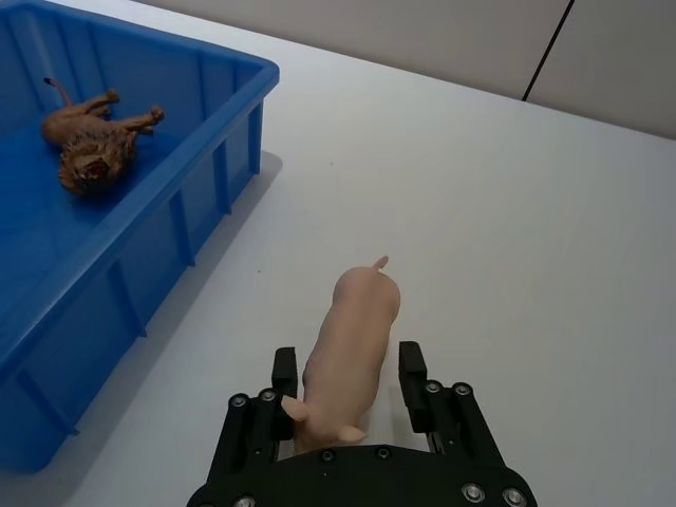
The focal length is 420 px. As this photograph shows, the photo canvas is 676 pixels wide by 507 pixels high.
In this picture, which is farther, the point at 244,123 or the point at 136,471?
the point at 244,123

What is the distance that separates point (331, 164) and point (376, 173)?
0.036 m

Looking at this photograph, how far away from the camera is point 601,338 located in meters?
0.236

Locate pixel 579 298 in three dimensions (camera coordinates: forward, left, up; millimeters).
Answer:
(256, -151, -28)

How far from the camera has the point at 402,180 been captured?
0.318m

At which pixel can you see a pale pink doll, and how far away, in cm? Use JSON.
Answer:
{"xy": [351, 344], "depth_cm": 15.6}

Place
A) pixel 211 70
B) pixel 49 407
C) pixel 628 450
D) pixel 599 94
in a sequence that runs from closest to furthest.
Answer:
pixel 49 407, pixel 628 450, pixel 211 70, pixel 599 94

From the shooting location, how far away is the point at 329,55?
0.450 meters

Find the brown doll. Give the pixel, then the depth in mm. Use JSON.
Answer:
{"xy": [94, 142], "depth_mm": 231}

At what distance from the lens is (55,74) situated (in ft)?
0.933

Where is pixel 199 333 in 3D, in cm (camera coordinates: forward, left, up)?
(20.3, 6.7, -3.9)

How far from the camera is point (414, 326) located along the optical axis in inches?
8.82

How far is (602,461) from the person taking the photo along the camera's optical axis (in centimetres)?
18.7

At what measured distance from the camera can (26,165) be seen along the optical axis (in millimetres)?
255

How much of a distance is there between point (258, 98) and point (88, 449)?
0.185m

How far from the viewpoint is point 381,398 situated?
192 mm

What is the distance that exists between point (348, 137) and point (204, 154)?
0.182 meters

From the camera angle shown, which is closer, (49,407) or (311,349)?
(49,407)

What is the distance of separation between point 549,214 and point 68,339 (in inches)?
12.31
